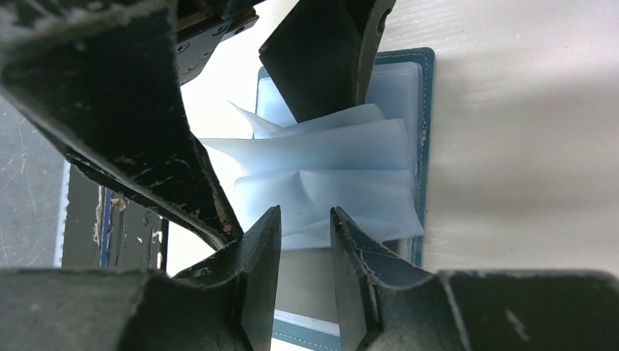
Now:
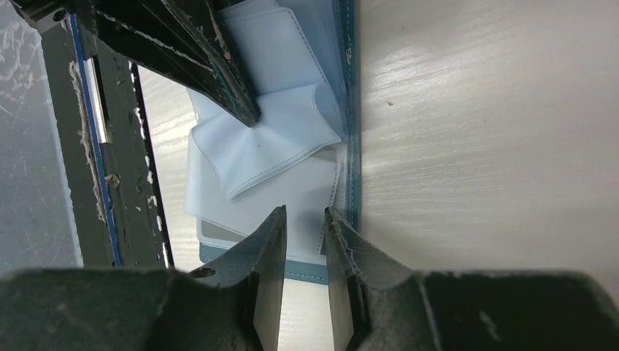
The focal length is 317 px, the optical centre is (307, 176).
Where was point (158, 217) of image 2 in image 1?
[159, 254]
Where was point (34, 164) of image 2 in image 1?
[35, 165]
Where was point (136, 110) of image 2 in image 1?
hidden
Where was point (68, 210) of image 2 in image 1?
[60, 222]
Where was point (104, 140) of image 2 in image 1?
hidden
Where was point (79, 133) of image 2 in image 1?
hidden
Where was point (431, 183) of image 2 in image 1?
hidden
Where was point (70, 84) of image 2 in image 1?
hidden
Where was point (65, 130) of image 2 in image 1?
hidden
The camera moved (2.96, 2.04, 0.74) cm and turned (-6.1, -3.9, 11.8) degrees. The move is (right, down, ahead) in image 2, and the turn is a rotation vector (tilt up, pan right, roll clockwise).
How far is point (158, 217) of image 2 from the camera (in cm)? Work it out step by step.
Match in image 1: (159, 254)
Lens distortion: small
Corrected for the turn = (159, 254) rotated by (6.1, 3.9, -11.8) degrees = (202, 242)
Parallax in x = 202 − 158 = 44 px
Pixels from centre = 202 − 307 = -105 px
Depth = (focal length × move right − pixels from centre × move ahead) / parallax = (317 × 2.96 − (-105) × 0.74) / 44 = (938.32 − (-77.7)) / 44 = 1016.02 / 44 = 23.1 cm
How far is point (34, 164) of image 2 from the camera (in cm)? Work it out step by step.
Match in image 1: (35, 165)
Lens distortion: small
Corrected for the turn = (35, 165) rotated by (6.1, 3.9, -11.8) degrees = (70, 184)
Parallax in x = 70 − 34 = 36 px
Pixels from centre = 70 − 307 = -237 px
Depth = (focal length × move right − pixels from centre × move ahead) / parallax = (317 × 2.96 − (-237) × 0.74) / 36 = (938.32 − (-175.38)) / 36 = 1113.7 / 36 = 30.9 cm
